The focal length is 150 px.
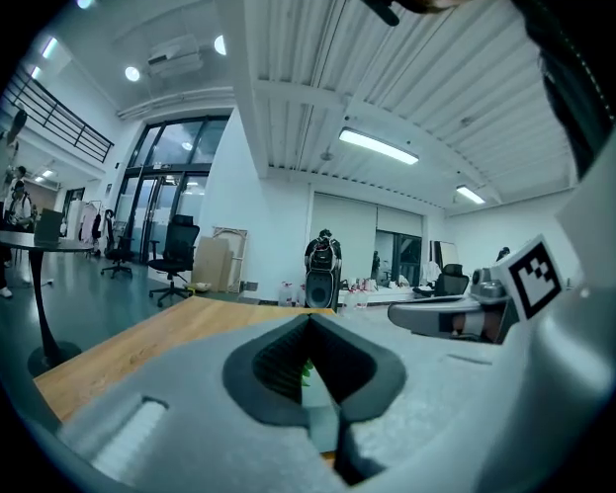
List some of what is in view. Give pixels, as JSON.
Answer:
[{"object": "green leaf", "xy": [305, 370]}]

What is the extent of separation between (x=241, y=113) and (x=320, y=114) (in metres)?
0.977

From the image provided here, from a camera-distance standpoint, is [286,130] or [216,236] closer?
[286,130]

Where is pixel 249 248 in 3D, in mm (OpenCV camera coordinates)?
(-1198, 42, 2958)

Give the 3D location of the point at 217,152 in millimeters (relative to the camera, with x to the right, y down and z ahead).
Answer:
(-2129, -2183, 2833)

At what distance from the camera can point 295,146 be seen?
227.9 cm

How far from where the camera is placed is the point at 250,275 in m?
2.928

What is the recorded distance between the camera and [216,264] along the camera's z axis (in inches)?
101.51

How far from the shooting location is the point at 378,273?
3782 mm

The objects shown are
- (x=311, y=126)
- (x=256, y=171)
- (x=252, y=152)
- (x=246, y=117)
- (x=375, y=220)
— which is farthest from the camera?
(x=375, y=220)

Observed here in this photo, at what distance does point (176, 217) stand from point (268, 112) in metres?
2.040

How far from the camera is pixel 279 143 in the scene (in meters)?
2.217

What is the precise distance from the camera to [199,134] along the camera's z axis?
9.880ft

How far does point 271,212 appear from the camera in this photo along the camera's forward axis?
10.085 feet

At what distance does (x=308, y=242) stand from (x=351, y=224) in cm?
121.6

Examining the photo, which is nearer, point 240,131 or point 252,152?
point 252,152

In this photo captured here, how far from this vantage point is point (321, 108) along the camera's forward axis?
1434 mm

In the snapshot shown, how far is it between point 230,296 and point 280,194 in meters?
2.274
